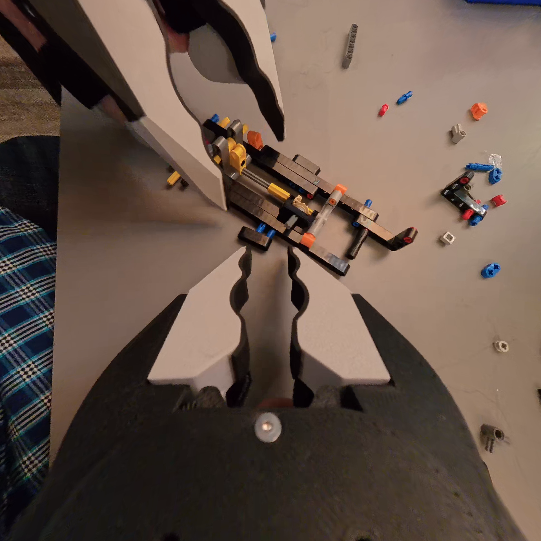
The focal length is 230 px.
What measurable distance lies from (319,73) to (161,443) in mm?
294

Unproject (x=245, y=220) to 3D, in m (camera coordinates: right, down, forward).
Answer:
(-0.019, -0.037, 0.167)

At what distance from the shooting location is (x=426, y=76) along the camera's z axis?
238 millimetres

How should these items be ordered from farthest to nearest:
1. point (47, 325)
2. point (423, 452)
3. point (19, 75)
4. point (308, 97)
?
point (19, 75)
point (308, 97)
point (47, 325)
point (423, 452)

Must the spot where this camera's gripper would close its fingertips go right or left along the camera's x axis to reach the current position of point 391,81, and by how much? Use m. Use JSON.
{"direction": "right", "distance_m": 0.121}

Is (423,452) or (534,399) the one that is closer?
(423,452)

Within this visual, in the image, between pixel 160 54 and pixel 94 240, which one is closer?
pixel 160 54

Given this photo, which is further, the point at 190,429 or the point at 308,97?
the point at 308,97

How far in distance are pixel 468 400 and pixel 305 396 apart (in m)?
0.111

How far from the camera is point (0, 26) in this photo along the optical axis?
352mm

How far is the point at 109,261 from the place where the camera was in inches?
5.79

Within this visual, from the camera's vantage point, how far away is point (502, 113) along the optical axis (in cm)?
23.6

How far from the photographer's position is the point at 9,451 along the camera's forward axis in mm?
118

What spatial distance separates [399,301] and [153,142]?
0.591ft

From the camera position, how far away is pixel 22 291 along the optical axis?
0.136m

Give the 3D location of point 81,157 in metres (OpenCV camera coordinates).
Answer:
(-0.137, -0.082, 0.164)

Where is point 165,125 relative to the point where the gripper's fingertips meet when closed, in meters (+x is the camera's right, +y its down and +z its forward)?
(-0.048, -0.050, -0.050)

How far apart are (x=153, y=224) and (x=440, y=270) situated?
216 millimetres

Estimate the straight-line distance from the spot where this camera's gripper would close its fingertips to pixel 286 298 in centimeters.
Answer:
3.6

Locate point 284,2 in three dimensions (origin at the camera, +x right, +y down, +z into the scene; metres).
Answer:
(0.015, -0.285, 0.242)

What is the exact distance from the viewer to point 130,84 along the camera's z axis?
90 millimetres

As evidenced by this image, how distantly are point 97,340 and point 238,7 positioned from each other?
0.631ft

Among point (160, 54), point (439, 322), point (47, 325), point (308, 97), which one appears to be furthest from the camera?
point (308, 97)

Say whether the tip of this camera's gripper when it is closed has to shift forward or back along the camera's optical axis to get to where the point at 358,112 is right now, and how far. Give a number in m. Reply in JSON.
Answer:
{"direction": "forward", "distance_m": 0.059}

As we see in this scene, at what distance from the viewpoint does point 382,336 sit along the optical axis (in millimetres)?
76

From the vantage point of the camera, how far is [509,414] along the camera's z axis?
15.1 cm
